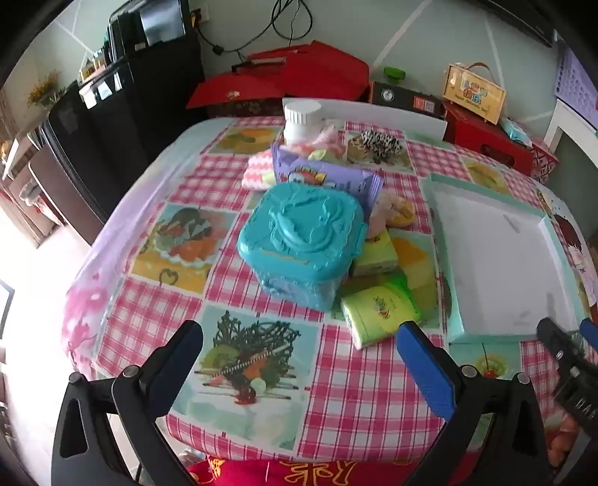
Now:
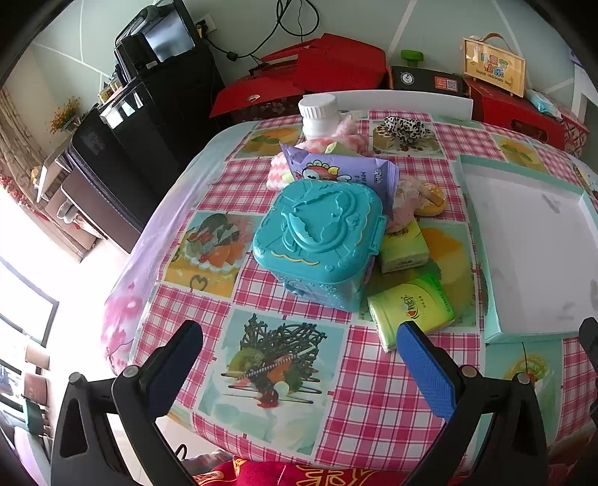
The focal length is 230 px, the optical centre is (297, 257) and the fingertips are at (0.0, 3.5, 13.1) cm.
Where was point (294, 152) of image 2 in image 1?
[284, 155]
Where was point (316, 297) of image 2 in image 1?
[294, 295]
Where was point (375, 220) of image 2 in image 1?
[358, 226]
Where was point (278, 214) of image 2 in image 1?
[265, 212]
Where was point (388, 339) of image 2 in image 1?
[361, 337]
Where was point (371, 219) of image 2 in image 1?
[355, 225]
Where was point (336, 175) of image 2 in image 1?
[322, 181]
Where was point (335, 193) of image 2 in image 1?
[322, 198]
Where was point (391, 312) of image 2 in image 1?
[365, 312]
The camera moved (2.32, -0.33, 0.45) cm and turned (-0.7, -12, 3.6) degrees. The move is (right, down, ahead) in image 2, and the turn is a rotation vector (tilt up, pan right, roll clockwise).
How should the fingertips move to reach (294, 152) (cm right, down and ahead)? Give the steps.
In image 1: (284, 155)
Lens distortion: small
Without the rotation = (284, 155) rotated by (0.7, 12, -3.6) degrees = (326, 150)
Shift in x = 326 − 294 = 32 px
Pixels from centre = 326 − 297 = 29 px
Depth = (focal length × move right − pixels from centre × move ahead) / shift = (230 × 2.32 − 29 × 0.45) / 32 = (533.6 − 13.05) / 32 = 520.55 / 32 = 16.3 cm
Right of the camera ≈ -0.2 cm
Down from the camera ≈ -8.0 cm
Offset = (right, down, depth) − fingertips = (-0.2, -8.0, 16.3) − (0.0, 3.5, 13.1) = (-0.2, -11.5, 3.2) cm
If I closed now, would that point be between the fingertips? no
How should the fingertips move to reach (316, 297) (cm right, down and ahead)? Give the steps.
In image 1: (294, 295)
Lens distortion: small
Without the rotation = (294, 295) rotated by (0.7, 12, -3.6) degrees = (345, 291)
Shift in x = 345 − 316 = 29 px
Pixels from centre = 345 − 297 = 48 px
Depth = (focal length × move right − pixels from centre × move ahead) / shift = (230 × 2.32 − 48 × 0.45) / 29 = (533.6 − 21.6) / 29 = 512 / 29 = 17.7 cm
Right of the camera = (x − centre x) × depth / focal length = (316 − 297) × 17.7 / 230 = 1.5 cm
Down from the camera = (y − centre y) × depth / focal length = (297 − 257) × 17.7 / 230 = 3.1 cm
Offset = (right, down, depth) − fingertips = (1.5, 3.1, 17.7) − (0.0, 3.5, 13.1) = (1.5, -0.4, 4.6) cm
If I closed now, would that point be between the fingertips? no
